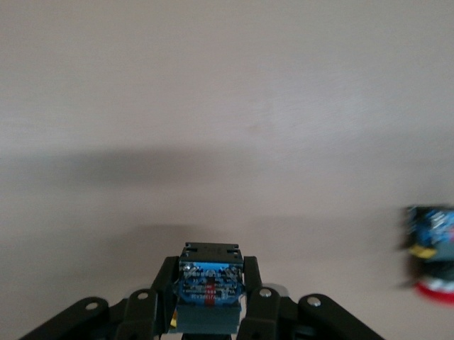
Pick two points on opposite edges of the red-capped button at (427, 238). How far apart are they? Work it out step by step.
Actual size: about 7.6 cm
Opposite edges: (427, 206), (427, 297)
Size in pixels = 297 - 206 = 91 px
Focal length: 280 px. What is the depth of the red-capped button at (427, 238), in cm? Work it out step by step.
Distance = focal length * actual size / size in pixels = 280 * 7.6 / 91 = 23.4 cm
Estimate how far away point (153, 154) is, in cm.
22.4
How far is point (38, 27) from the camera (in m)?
0.209
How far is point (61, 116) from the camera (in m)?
0.217
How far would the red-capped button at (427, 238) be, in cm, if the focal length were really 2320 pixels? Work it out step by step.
Distance = focal length * actual size / size in pixels = 2320 * 7.6 / 91 = 193.8 cm
